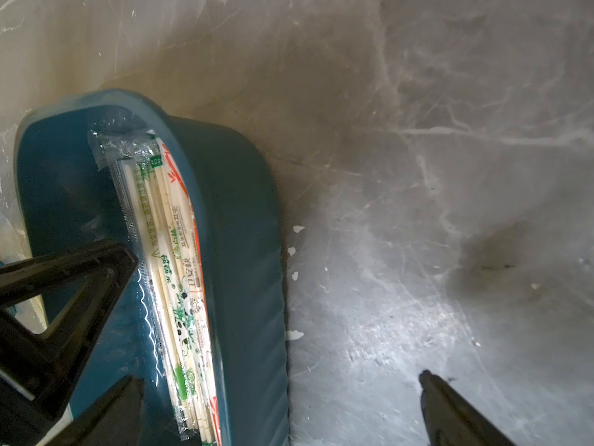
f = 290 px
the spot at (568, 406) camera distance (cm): 11.6
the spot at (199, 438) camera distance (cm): 21.7
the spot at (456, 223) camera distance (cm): 12.0
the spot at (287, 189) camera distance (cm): 15.1
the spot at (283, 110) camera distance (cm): 14.4
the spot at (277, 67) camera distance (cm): 14.1
